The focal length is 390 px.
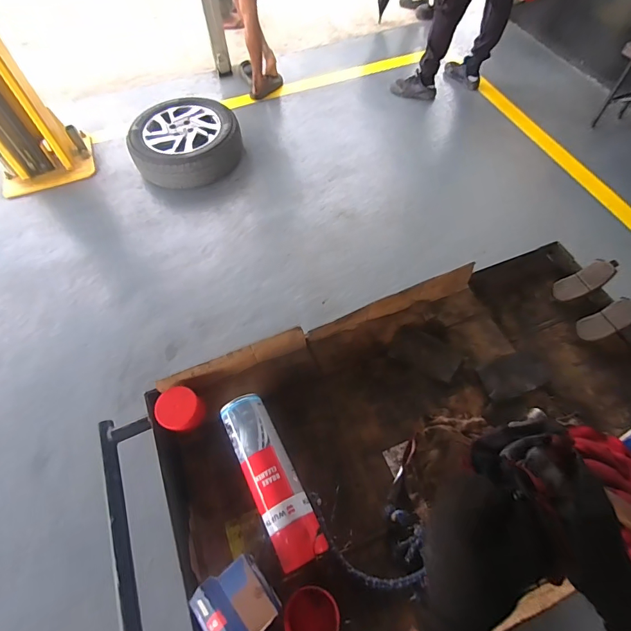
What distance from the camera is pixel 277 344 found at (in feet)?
2.159

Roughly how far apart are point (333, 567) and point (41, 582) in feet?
4.103

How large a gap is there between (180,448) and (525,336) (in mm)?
623

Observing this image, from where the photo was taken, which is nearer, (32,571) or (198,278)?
(32,571)

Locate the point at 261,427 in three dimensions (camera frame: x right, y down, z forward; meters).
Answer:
(-0.079, 0.165, 0.572)

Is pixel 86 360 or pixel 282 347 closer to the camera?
pixel 282 347

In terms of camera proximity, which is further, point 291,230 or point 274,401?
point 291,230

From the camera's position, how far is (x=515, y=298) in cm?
74.9

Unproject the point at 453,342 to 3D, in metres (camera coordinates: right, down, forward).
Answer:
(0.248, 0.048, 0.696)

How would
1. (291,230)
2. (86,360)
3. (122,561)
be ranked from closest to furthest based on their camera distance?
(122,561) < (86,360) < (291,230)

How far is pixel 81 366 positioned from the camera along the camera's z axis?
1.569 meters

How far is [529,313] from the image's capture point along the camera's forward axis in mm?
728

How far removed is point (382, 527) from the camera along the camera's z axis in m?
0.554

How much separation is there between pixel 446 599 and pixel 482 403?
35.8cm

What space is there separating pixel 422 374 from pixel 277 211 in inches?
66.61

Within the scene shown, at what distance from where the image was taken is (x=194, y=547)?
549 mm

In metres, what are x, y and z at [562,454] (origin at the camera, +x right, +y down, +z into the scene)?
(0.247, 0.139, 0.388)

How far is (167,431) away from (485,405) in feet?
1.682

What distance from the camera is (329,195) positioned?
216.7cm

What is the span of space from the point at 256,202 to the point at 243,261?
1.765ft

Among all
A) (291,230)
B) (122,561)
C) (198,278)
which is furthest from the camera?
(291,230)

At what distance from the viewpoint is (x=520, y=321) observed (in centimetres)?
71.9

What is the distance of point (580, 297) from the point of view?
0.724m
